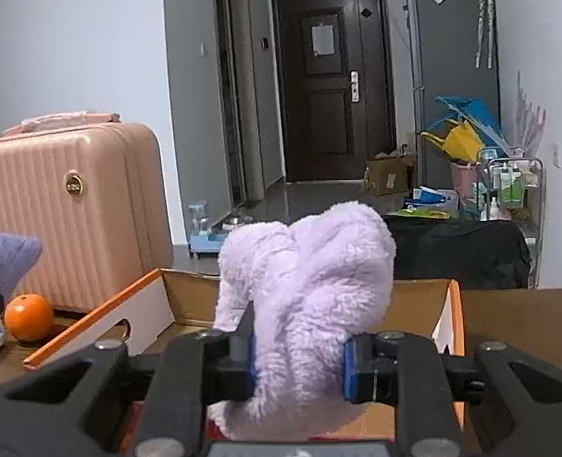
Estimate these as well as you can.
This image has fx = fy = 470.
Query: Report the depth value at the spot at (421, 195). Report lengths in meters.
Result: approx. 2.84 meters
Query: What is the distance between the camera and the fluffy lilac scrunchie @ (304, 291) (meters)?
Result: approx. 0.12 meters
Query: How do the open cardboard box @ (450, 307) and the spot at (94, 36) compare, which is closer to the camera?
Result: the open cardboard box @ (450, 307)
Query: The fluffy lilac scrunchie @ (304, 291) from the open cardboard box @ (450, 307), distance (meters)?
Result: approx. 0.31 meters
Query: Where along the depth axis is the spot at (154, 116), counting from the camera (meters)?
Result: approx. 2.80 meters
